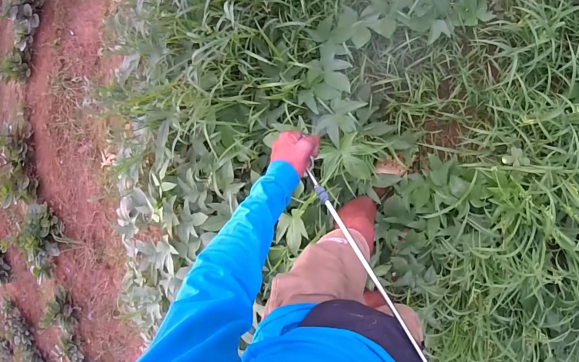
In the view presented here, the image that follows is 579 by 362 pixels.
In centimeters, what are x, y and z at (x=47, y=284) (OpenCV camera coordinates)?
(-189.1, 68.7, 204.7)

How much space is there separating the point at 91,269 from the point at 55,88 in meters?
1.133

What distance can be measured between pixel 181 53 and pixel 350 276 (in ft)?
2.576

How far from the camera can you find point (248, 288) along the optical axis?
437 mm

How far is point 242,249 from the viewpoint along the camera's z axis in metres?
0.451

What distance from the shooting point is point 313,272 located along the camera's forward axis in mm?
597

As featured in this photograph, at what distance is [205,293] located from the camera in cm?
39.0

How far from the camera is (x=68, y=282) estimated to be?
6.369 ft

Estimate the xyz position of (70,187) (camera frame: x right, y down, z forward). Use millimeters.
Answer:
(-1323, -9, 1744)

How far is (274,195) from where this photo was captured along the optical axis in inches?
20.25

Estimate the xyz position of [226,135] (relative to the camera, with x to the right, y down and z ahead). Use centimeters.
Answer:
(-17.4, -12.7, 92.3)

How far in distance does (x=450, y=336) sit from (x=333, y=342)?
2.317ft

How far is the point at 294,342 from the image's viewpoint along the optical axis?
45.6cm

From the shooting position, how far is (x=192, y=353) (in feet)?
0.875

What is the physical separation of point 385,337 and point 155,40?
3.114 feet

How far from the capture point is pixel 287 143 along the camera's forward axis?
1.833 feet
